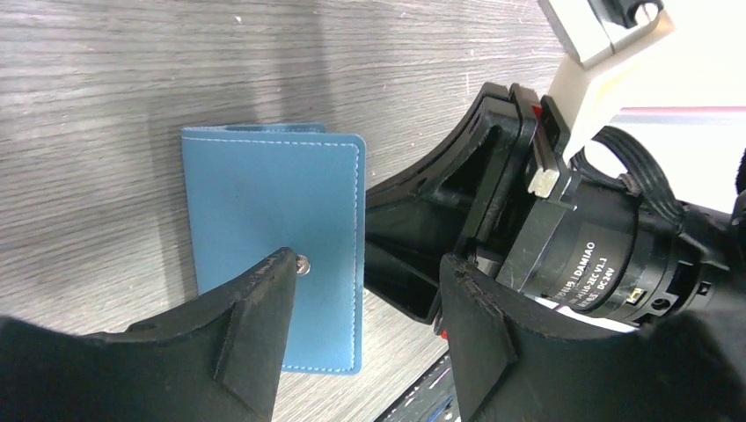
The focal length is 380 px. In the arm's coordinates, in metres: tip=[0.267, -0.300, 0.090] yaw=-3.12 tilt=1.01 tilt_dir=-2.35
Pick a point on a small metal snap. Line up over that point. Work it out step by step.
Small metal snap: pixel (303, 263)
Going straight down, the gripper lands at: (357, 255)
Gap right in the image ≈ -0.015 m
Gap up in the image ≈ -0.004 m
Image right, in the arm's axes = (cos(yaw), sin(yaw)) = (cos(-3.12), sin(-3.12)) = (-1.000, -0.022)
Image up, in the arm's axes = (-sin(yaw), cos(yaw)) = (0.022, -1.000)
Move = gap right × image right + gap up × image up = -0.015 × (-1.000, -0.022) + (-0.004) × (0.022, -1.000) = (0.015, 0.004) m
Target = tip + move = (0.267, -0.300) + (0.015, 0.004) = (0.282, -0.296) m
Length of the move = √(0.015² + 0.004²) = 0.016 m
Lined up before moving (within 0.02 m)? 0.016 < 0.02, so yes
